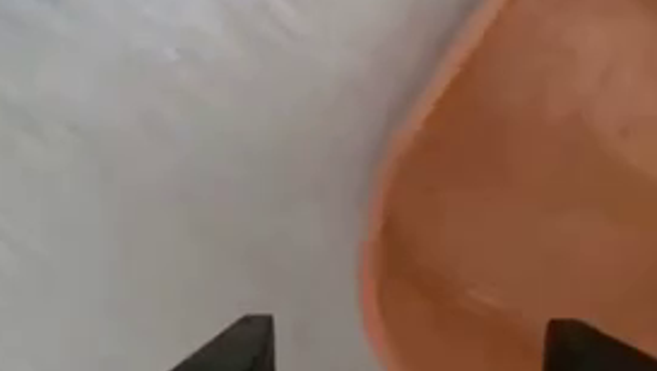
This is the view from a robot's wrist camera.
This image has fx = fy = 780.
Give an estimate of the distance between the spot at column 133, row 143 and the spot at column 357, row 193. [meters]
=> 0.061 m.
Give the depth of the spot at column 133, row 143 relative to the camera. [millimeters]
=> 205 mm.
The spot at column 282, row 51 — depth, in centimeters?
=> 20.3 cm.
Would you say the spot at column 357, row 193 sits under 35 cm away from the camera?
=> Yes.
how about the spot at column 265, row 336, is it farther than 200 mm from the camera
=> No.
